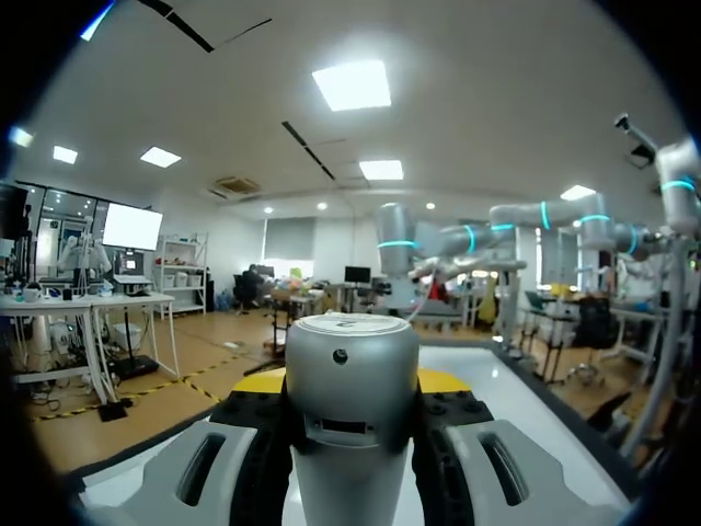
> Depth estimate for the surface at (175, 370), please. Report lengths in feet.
4.7 feet
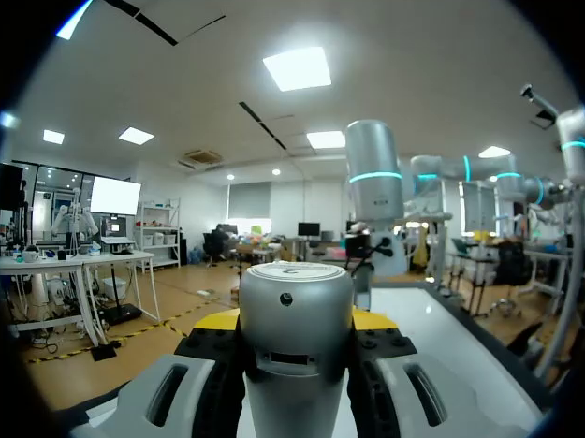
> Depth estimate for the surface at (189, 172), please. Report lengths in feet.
15.9 feet
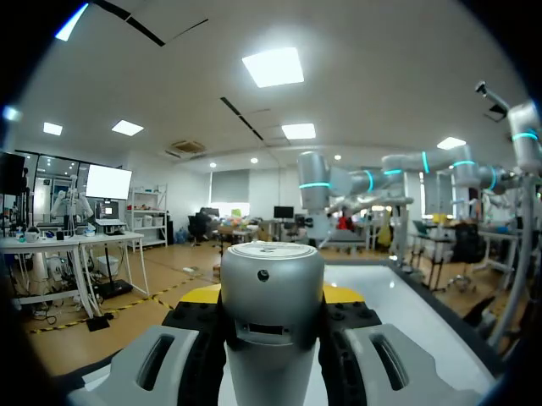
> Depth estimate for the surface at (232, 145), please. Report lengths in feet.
13.5 feet
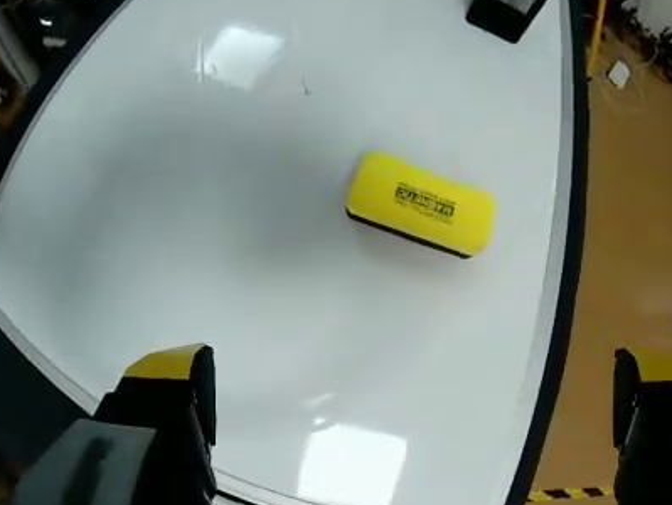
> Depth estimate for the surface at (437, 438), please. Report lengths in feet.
0.8 feet
